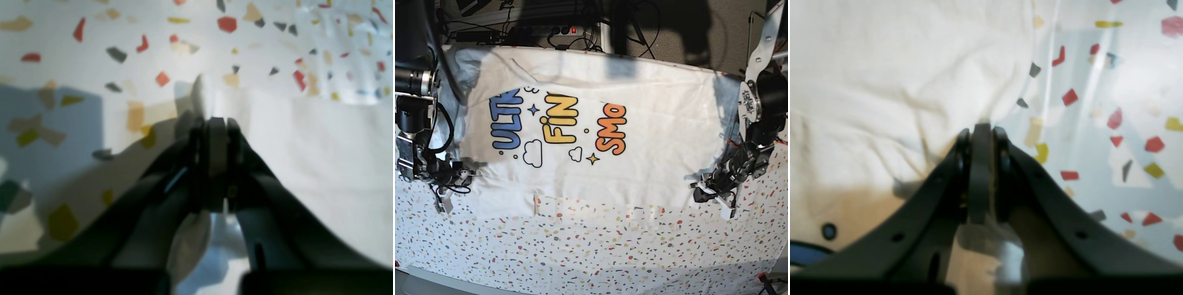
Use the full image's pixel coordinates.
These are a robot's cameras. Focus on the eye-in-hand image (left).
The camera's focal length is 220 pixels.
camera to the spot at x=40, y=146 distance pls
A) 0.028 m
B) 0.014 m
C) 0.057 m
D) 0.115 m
D
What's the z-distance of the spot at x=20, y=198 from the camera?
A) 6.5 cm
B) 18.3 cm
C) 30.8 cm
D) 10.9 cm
D
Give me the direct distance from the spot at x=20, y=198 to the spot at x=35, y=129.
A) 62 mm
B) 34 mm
B
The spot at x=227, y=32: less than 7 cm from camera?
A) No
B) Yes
A
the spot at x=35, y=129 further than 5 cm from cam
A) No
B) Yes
B
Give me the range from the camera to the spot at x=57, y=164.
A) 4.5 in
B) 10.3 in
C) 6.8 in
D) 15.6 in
A
